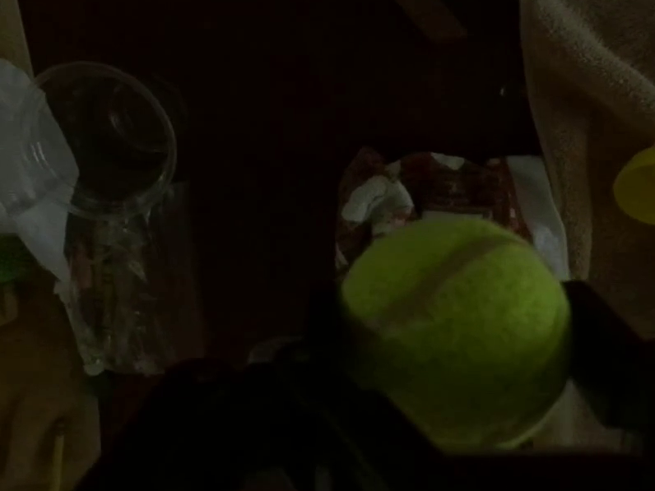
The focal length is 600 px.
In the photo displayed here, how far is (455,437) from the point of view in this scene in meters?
0.137

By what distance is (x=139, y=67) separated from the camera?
449 mm

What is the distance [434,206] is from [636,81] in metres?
0.162

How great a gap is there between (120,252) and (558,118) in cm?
34.1

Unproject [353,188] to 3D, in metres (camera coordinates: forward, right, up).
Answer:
(0.433, 0.019, 0.041)

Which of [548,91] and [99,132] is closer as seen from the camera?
[548,91]

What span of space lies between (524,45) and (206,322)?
33.8 cm

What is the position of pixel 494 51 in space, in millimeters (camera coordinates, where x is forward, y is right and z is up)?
(430, 120, 140)

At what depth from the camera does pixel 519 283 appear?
14.0 cm

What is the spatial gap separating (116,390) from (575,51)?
0.474 m

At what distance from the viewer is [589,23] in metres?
0.414

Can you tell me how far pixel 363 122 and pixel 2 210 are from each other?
27.3cm

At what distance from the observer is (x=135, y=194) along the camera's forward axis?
0.466 metres

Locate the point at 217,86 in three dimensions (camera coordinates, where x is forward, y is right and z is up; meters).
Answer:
(0.452, -0.082, 0.119)

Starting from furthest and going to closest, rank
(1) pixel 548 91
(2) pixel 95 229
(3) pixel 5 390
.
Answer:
(3) pixel 5 390
(2) pixel 95 229
(1) pixel 548 91

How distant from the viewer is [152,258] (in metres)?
0.473

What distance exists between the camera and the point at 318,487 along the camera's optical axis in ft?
0.348

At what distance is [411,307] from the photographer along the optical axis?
140mm

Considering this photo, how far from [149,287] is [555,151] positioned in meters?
0.325

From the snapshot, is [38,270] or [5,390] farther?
[5,390]

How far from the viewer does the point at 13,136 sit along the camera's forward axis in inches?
17.02

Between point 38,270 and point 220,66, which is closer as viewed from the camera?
point 220,66

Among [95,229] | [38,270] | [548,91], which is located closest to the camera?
[548,91]
